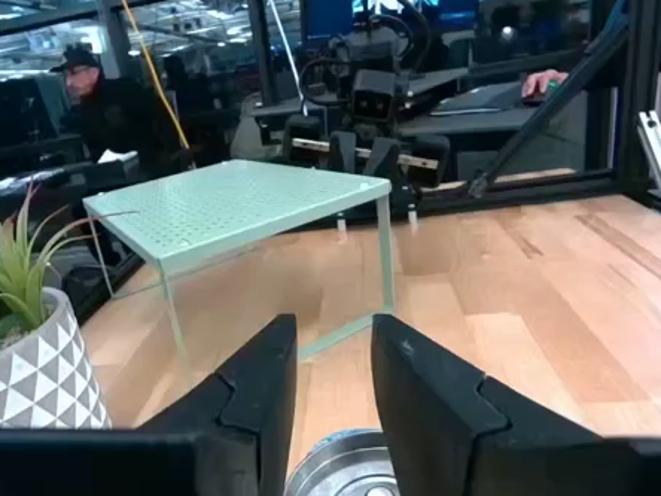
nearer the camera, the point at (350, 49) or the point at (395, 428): The point at (395, 428).
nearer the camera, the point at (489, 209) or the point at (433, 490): The point at (433, 490).
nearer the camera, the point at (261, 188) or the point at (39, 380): The point at (39, 380).
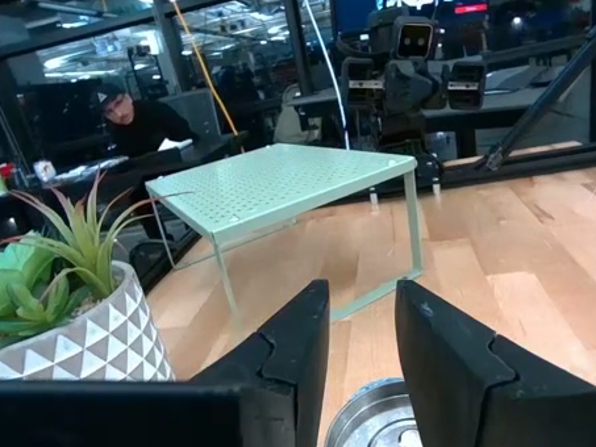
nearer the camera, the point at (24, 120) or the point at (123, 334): The point at (123, 334).
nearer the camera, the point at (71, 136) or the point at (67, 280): The point at (67, 280).
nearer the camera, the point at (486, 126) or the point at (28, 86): The point at (486, 126).
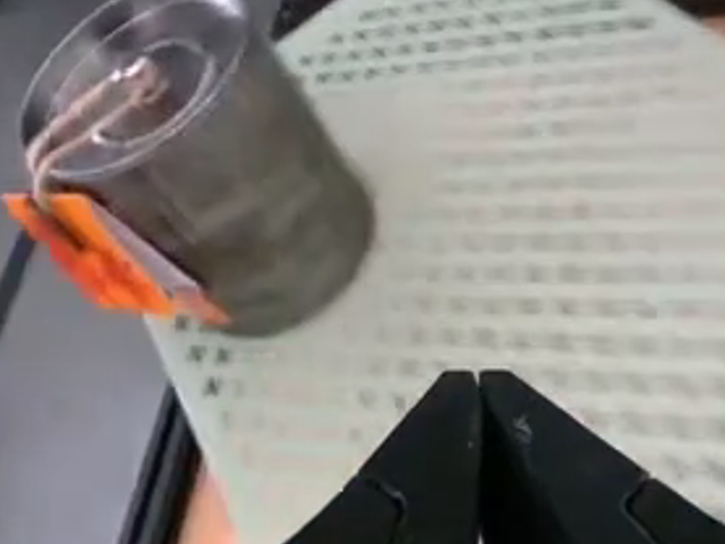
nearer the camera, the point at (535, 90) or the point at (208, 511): The point at (535, 90).
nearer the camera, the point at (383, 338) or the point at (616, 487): The point at (616, 487).
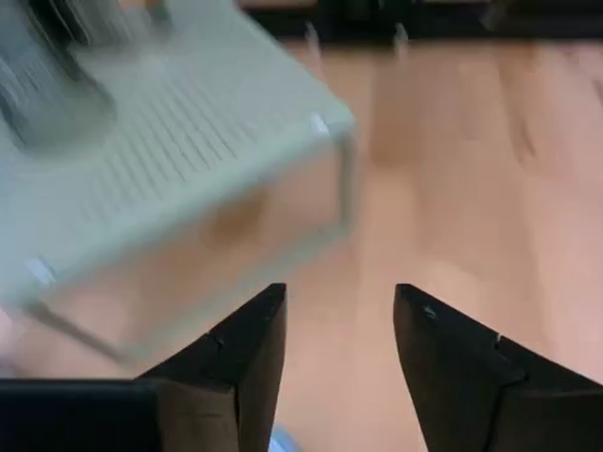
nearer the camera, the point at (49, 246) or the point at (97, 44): The point at (49, 246).
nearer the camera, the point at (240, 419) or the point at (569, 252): The point at (240, 419).
